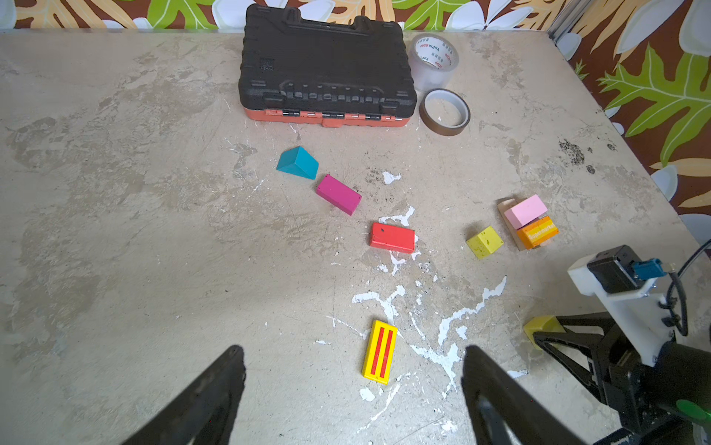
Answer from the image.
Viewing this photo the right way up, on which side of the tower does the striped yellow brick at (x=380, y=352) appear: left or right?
left
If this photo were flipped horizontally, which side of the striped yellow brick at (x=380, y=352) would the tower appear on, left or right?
left
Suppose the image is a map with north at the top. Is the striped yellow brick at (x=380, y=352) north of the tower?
no
